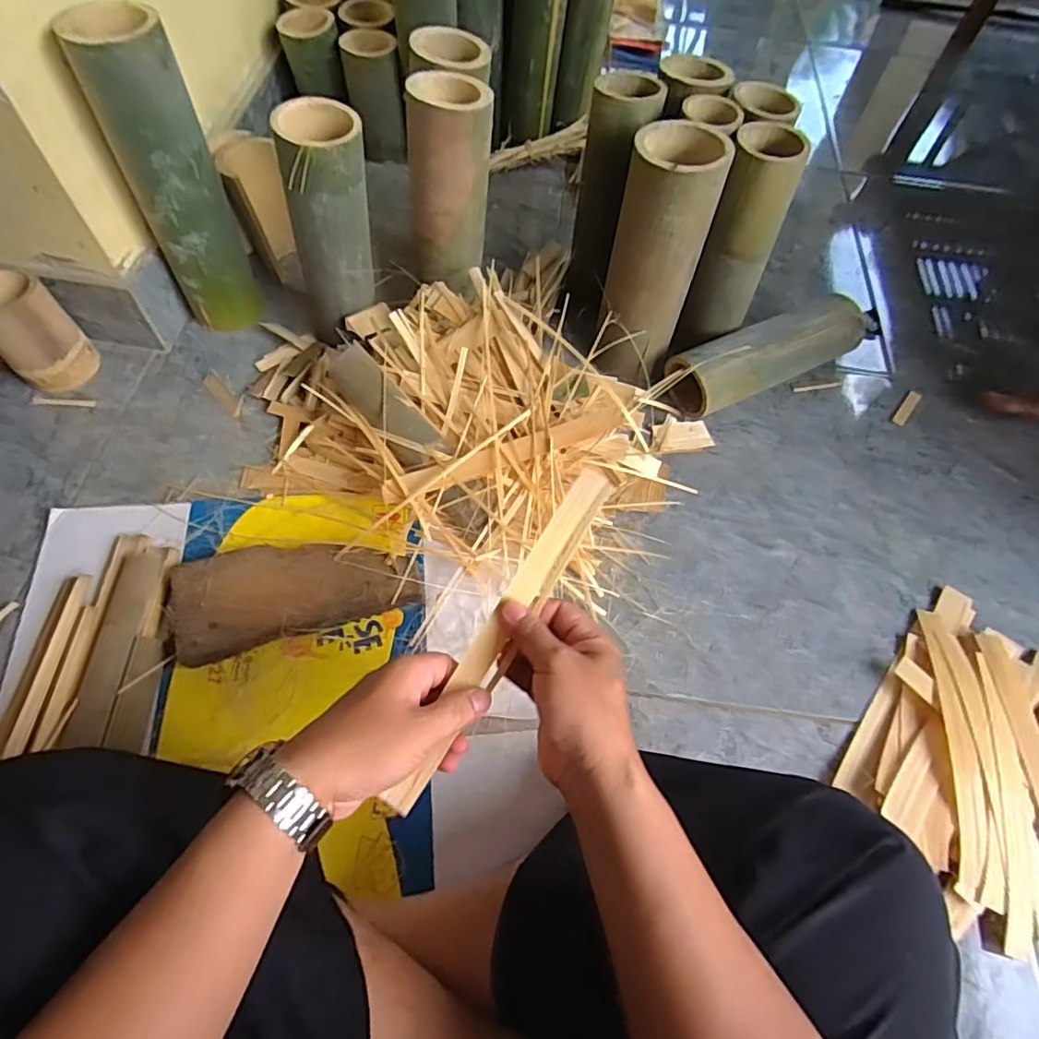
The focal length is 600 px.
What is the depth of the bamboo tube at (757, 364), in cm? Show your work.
Endpoints: (665, 397), (866, 313)
Real size ≈ 29.0 cm
Size in pixels = √((866 - 665)² + (397 - 313)²) = 218 px
Distance = focal length × real size / size in pixels = 600 × 29.0 / 218 = 79.8 cm
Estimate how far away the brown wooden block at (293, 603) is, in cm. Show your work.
Endpoints: (166, 628), (405, 559)
Real size ≈ 25.7 cm
Size in pixels = √((405 - 166)² + (628 - 559)²) = 249 px
Distance = focal length × real size / size in pixels = 600 × 25.7 / 249 = 61.9 cm
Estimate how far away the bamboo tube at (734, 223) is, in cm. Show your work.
Endpoints: (776, 122), (709, 341)
Real size ≈ 27.7 cm
Size in pixels = √((776 - 709)² + (341 - 122)²) = 229 px
Distance = focal length × real size / size in pixels = 600 × 27.7 / 229 = 72.6 cm
